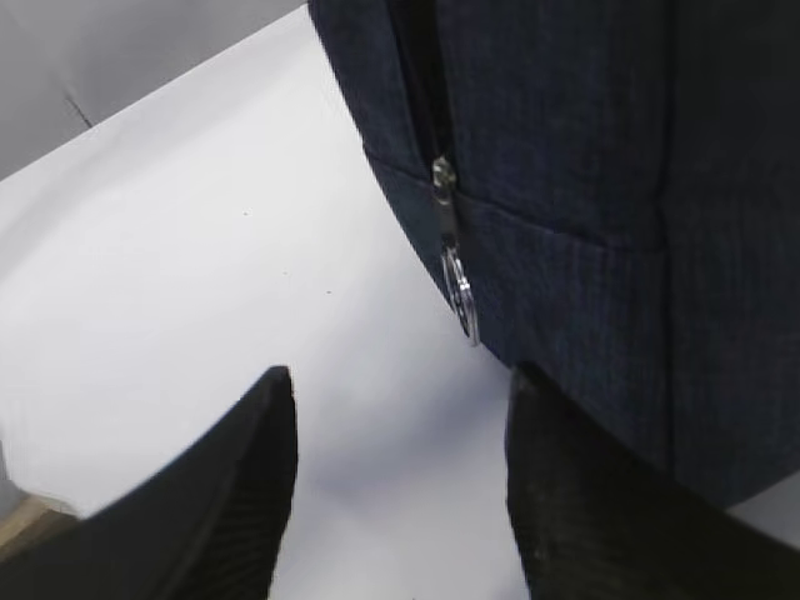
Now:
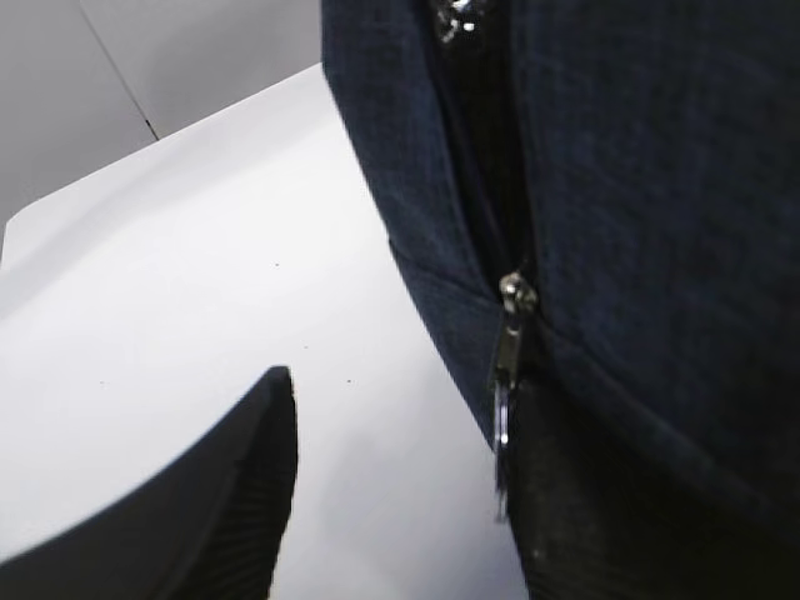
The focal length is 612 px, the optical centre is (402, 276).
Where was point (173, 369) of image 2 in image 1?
[167, 310]
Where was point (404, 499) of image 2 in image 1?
[388, 364]
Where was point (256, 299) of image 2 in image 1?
[232, 244]
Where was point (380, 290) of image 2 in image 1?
[343, 221]
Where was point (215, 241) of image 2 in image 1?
[181, 203]
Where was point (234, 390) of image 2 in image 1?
[228, 316]
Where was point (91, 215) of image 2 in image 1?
[48, 198]
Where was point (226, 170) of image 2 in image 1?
[176, 142]
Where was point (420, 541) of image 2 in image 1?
[405, 388]
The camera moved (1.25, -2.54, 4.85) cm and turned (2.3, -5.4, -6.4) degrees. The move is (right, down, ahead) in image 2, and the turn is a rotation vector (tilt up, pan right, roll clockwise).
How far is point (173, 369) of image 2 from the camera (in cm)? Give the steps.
In image 1: (167, 310)
Lens distortion: small
Without the rotation = (167, 310) rotated by (-2.3, 5.4, 6.4) degrees = (227, 311)
Shift in y = 311 - 369 = -58 px
Pixels from centre = 311 - 276 = 35 px
Depth = (focal length * move down - pixels from centre * move ahead) / shift = (612 * (-2.54) - 35 * 4.85) / (-58) = (-1554.48 - 169.75) / (-58) = -1724.23 / (-58) = 29.7 cm
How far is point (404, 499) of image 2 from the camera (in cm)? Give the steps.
In image 1: (388, 364)
Lens distortion: small
Without the rotation = (388, 364) rotated by (-2.3, 5.4, 6.4) degrees = (435, 390)
Shift in y = 390 - 499 = -109 px
Pixels from centre = 390 - 276 = 114 px
Depth = (focal length * move down - pixels from centre * move ahead) / shift = (612 * (-2.54) - 114 * 4.85) / (-109) = (-1554.48 - 552.9) / (-109) = -2107.38 / (-109) = 19.3 cm
